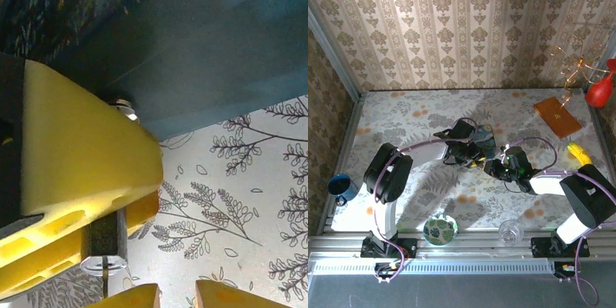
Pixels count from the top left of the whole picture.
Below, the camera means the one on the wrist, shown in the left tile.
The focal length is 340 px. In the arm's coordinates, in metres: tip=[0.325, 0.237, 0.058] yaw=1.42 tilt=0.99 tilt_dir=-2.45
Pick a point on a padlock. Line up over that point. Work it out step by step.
Padlock: pixel (103, 237)
Where the gripper would land: (267, 278)
Error right in the image ≈ -0.006 m
Error up in the image ≈ 0.017 m
Image right, in the arm's axes = (cos(yaw), sin(yaw)) = (cos(1.42), sin(1.42)) = (0.150, 0.989)
Image up, in the arm's axes = (-sin(yaw), cos(yaw)) = (-0.989, 0.150)
Move = error right · image right + error up · image up = -0.006 · (0.150, 0.989) + 0.017 · (-0.989, 0.150) = (-0.018, -0.003) m
New position = tip + move = (0.325, 0.237) + (-0.018, -0.003) = (0.307, 0.234) m
Distance to move = √((-0.018)² + (-0.003)²) = 0.018 m
Lined up before the move (within 0.02 m)? 0.018 < 0.02, so yes
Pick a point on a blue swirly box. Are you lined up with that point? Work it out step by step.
Blue swirly box: pixel (265, 39)
Where the gripper would land: (267, 278)
Error right in the image ≈ 0.034 m
Error up in the image ≈ 0.062 m
Image right, in the arm's axes = (cos(yaw), sin(yaw)) = (cos(1.42), sin(1.42)) = (0.150, 0.989)
Image up, in the arm's axes = (-sin(yaw), cos(yaw)) = (-0.989, 0.150)
Move = error right · image right + error up · image up = 0.034 · (0.150, 0.989) + 0.062 · (-0.989, 0.150) = (-0.056, 0.043) m
New position = tip + move = (0.325, 0.237) + (-0.056, 0.043) = (0.269, 0.280) m
Distance to move = √((-0.056)² + 0.043²) = 0.071 m
Lined up (within 0.02 m)? 0.071 ≥ 0.02, so no
